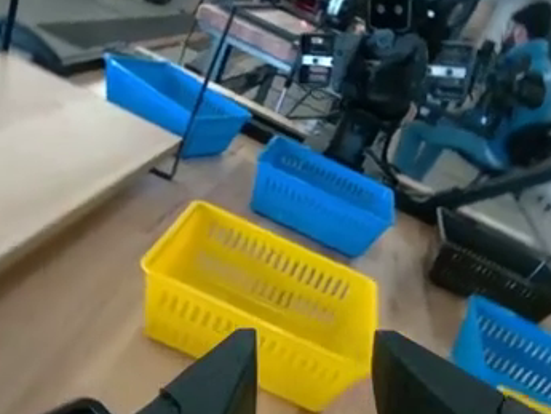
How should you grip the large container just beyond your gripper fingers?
Pinch its rim gently and lift it level.
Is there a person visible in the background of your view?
Yes, at the upper right.
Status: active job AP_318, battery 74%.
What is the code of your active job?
AP_318
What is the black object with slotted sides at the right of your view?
A plastic basket.
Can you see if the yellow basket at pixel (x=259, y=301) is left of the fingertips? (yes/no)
yes
